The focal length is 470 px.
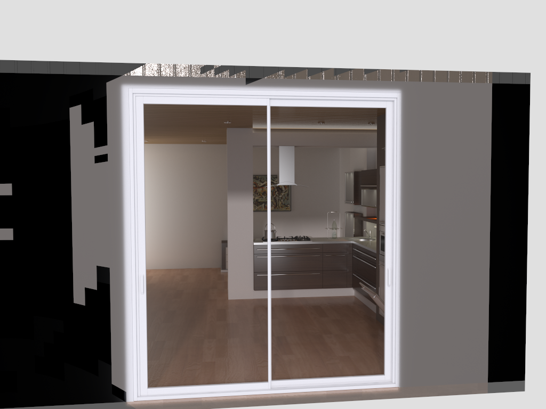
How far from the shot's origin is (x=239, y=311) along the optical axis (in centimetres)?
675

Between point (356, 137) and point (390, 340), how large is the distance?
408cm

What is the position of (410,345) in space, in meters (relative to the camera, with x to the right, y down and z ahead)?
(1.22, 1.26, 4.20)

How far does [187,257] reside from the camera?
405 inches

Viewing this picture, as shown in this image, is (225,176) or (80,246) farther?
(225,176)

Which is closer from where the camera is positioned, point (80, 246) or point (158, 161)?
point (80, 246)

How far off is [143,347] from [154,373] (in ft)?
2.31

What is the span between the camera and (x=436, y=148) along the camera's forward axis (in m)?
4.16

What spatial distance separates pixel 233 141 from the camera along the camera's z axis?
7.38m

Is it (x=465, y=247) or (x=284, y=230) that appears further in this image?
(x=284, y=230)

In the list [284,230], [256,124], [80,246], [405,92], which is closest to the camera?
[80,246]

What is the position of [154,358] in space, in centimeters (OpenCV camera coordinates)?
(-124, 161, 493)

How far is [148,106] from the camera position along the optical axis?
5.37 metres

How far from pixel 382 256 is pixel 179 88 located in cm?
350

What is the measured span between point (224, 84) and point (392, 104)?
1471mm

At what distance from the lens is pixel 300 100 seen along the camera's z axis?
160 inches

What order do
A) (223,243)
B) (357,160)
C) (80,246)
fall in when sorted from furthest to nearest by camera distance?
(223,243)
(357,160)
(80,246)

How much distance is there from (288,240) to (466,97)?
3958mm

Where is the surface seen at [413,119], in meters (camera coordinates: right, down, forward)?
(1.23, -0.74, 4.13)

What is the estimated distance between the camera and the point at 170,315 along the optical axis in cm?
659

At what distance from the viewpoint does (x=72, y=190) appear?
383cm

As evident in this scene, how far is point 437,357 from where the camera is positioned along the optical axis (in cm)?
423

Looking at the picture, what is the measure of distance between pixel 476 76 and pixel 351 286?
4248 millimetres
